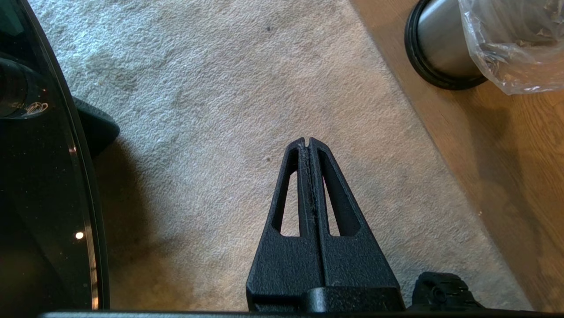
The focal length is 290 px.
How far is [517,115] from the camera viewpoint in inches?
25.47

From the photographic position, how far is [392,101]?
64.0cm

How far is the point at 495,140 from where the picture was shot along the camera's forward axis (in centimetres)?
64.8

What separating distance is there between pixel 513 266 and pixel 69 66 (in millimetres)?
1089

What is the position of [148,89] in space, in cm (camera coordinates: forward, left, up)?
(62.9, 29.1, 16.8)

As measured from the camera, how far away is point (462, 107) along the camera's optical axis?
64.4 cm

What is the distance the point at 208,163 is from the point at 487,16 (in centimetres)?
54.7

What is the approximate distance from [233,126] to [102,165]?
29.9 cm

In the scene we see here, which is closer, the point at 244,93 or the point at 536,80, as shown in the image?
the point at 536,80

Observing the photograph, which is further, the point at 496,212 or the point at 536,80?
the point at 496,212

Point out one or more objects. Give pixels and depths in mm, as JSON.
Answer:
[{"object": "grey carpet", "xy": [220, 88], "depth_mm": 632}]

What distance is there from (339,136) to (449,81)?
0.268 metres

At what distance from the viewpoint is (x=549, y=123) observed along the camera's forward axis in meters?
0.649

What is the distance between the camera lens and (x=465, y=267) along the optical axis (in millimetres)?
654

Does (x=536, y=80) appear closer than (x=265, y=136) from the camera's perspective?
Yes

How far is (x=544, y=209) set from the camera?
0.655 m

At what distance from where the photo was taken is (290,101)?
0.636 metres

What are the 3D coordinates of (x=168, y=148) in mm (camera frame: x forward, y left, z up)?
(633, 247, 39)
